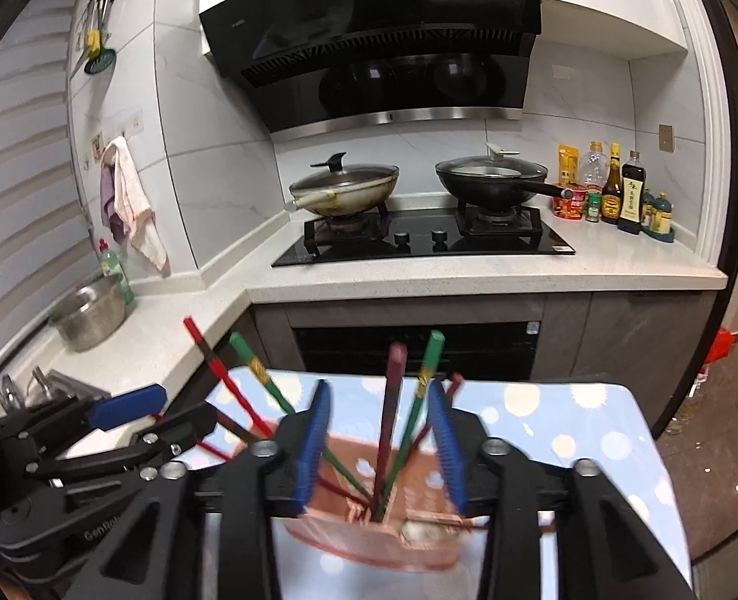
Estimate depth: point (x=605, y=330). Use inches. Leave out the unit. -> 23.8
Estimate depth: point (x=337, y=209). Use inches. Leave out the unit. -> 31.5
Estimate depth: point (x=338, y=348). Use inches. Leave out the unit. -> 30.1
Estimate depth: point (x=393, y=380). Use inches. Leave out the unit. -> 6.0
